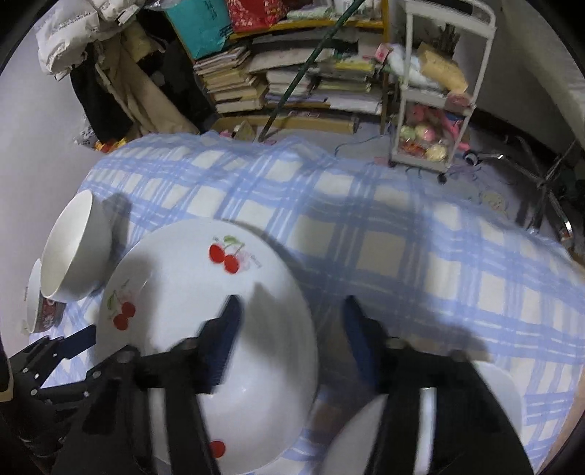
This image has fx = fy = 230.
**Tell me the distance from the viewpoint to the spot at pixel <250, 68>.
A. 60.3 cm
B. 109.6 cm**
A

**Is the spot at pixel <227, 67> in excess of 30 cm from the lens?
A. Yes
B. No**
A

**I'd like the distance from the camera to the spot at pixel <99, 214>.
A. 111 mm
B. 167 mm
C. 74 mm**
B

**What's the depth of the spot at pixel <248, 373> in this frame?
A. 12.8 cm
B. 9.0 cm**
A

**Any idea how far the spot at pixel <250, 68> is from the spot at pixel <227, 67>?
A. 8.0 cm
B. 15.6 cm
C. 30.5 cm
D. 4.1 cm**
A

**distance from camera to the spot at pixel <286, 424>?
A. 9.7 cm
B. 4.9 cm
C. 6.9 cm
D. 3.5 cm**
A

